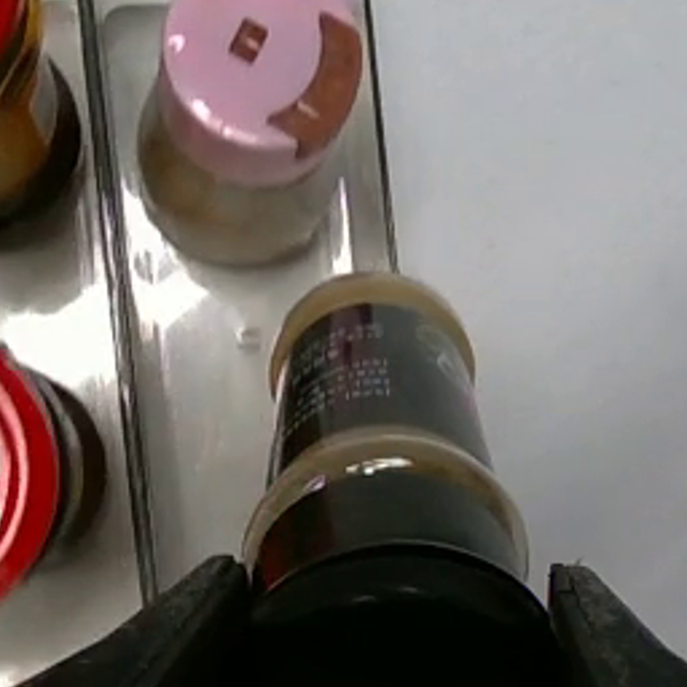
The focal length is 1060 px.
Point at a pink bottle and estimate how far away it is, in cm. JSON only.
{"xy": [253, 95], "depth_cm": 24.0}
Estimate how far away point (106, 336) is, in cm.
33.7
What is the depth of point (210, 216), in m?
0.290
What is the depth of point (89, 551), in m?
0.336
